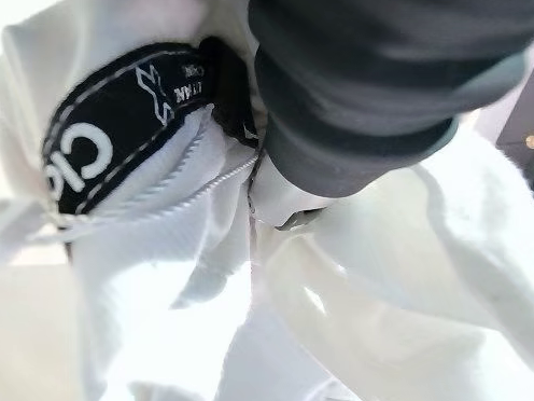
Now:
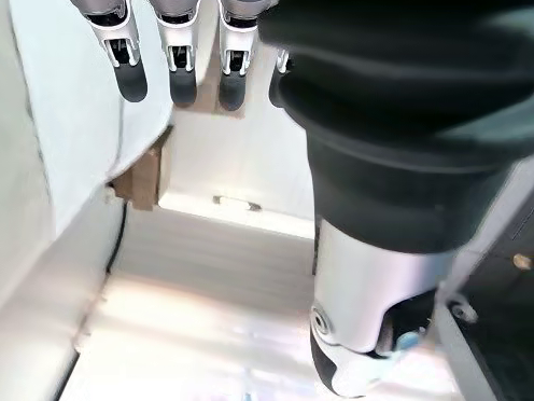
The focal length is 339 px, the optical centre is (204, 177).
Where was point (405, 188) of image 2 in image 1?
on the gripper
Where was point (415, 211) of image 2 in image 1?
on the gripper
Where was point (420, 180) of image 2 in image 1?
on the gripper
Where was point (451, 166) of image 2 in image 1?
on the gripper
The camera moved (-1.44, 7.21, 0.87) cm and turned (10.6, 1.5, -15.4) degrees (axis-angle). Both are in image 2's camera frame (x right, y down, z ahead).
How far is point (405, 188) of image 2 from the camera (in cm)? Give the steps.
In image 1: it moves with the camera, so can't triangulate
Depth ≈ 5.6 cm
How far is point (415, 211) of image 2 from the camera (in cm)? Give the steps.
In image 1: it moves with the camera, so can't triangulate
Depth ≈ 5.8 cm
